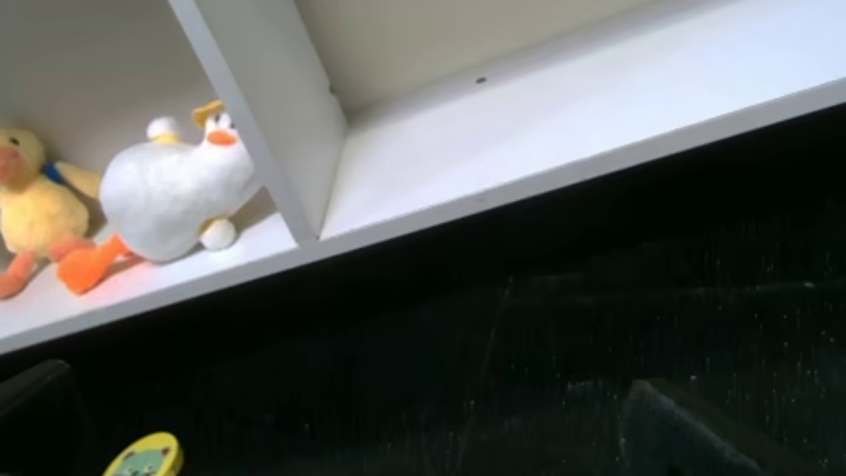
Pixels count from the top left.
In this image, is the yellow duck seen at [31, 207] less than 80 cm from the tips of the fingers?
Options: No | Yes

Yes

tool tip to the duck plush seen at [177, 186], distance please
Options: 28 cm | 7 cm | 14 cm

28 cm

